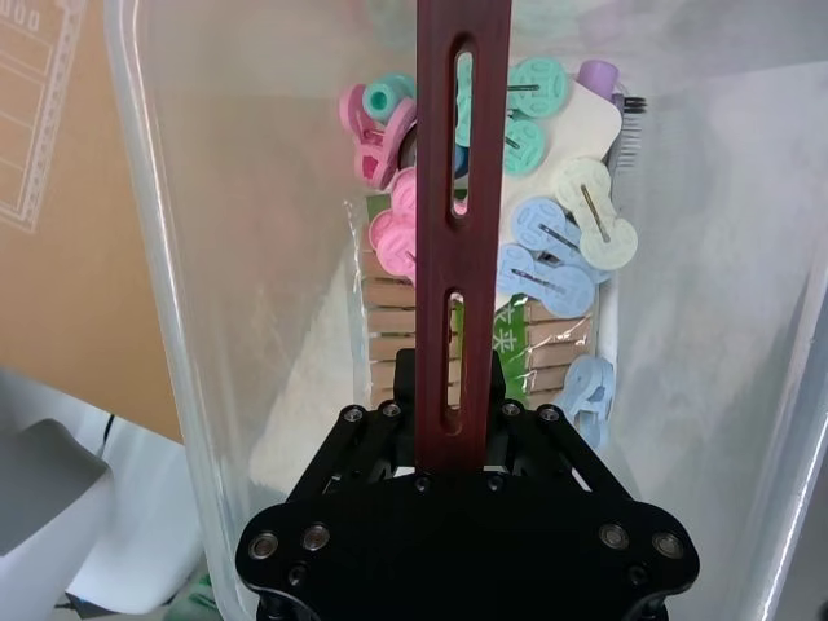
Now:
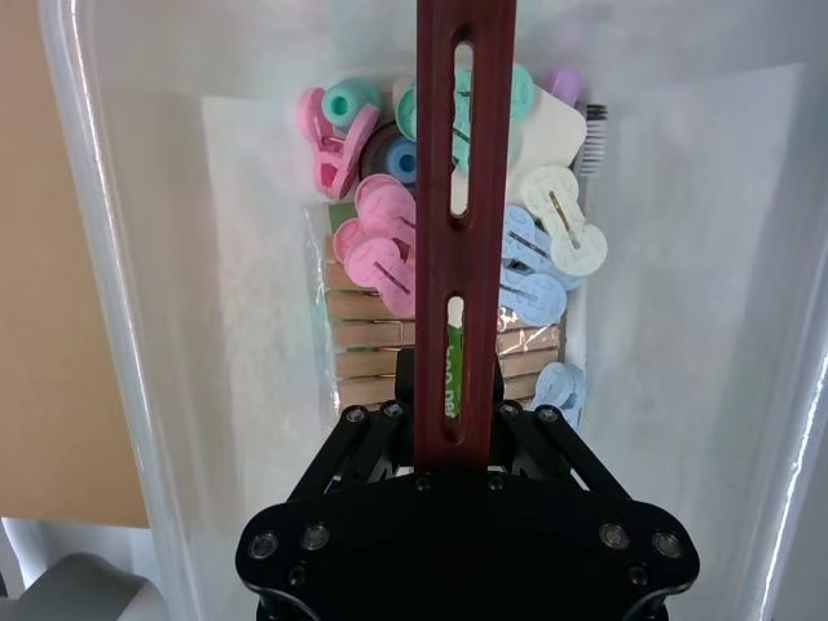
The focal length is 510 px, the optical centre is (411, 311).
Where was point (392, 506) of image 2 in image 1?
on the gripper
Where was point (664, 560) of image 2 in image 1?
on the gripper
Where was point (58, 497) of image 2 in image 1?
[77, 373]
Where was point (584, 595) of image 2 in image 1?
on the gripper
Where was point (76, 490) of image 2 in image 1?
[98, 374]
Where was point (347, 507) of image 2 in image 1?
on the gripper
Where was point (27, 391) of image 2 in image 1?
[100, 277]
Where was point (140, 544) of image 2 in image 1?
[85, 430]
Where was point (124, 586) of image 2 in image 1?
[88, 467]
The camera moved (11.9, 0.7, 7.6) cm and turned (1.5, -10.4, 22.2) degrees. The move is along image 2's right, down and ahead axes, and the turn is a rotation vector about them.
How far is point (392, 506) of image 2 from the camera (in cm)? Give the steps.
Same point in image 1: it moves with the camera, so can't triangulate
Depth by eye ≈ 11.8 cm
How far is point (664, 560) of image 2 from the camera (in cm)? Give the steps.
Same point in image 1: it moves with the camera, so can't triangulate
Depth by eye ≈ 10.4 cm
